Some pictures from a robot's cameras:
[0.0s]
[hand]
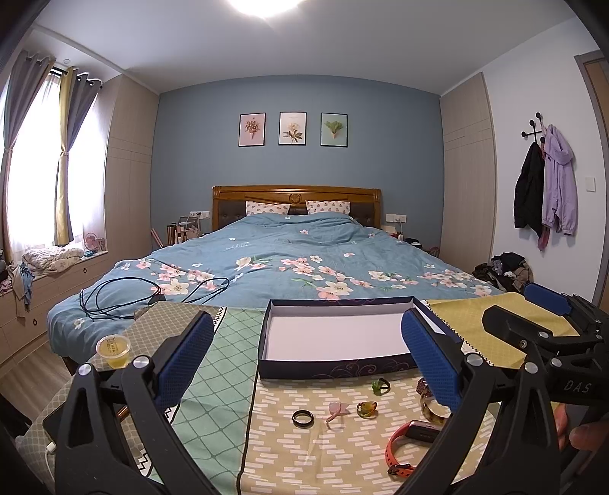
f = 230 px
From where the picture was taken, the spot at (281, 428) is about 18.4 centimeters away.
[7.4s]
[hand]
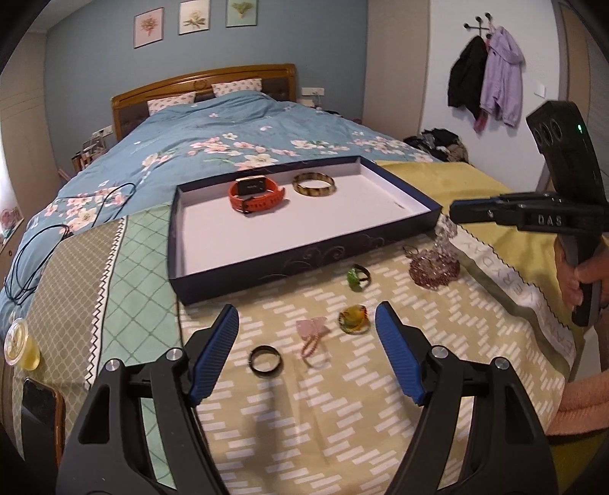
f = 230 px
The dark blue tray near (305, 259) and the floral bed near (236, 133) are 88.4 centimeters apart.
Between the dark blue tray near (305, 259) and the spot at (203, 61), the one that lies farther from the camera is the spot at (203, 61).
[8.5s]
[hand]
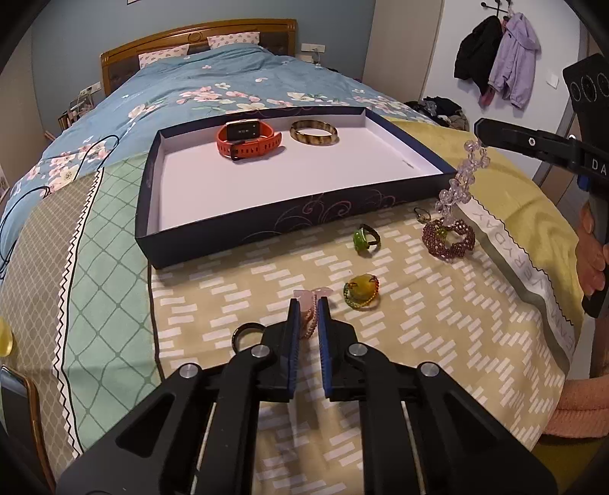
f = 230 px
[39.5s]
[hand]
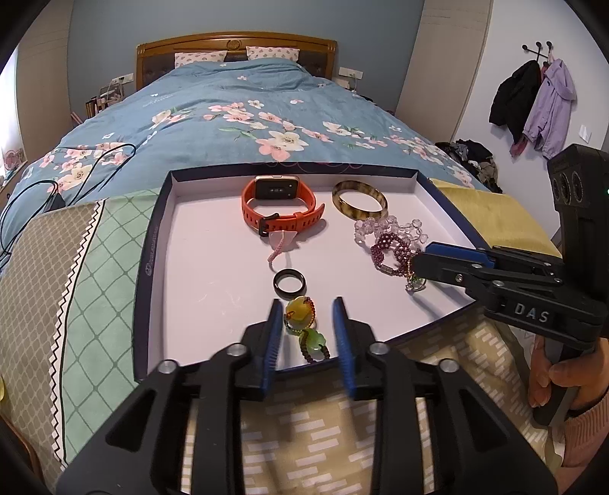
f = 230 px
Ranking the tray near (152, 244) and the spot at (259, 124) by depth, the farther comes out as the spot at (259, 124).
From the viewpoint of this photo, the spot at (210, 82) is 93.2 centimeters away.
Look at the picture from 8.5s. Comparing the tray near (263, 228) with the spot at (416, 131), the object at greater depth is the spot at (416, 131).
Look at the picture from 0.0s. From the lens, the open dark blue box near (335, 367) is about 26.1 centimeters away.
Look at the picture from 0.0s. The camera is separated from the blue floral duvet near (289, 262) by 92.8 centimeters.
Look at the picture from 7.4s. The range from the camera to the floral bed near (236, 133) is 87.7 centimeters.
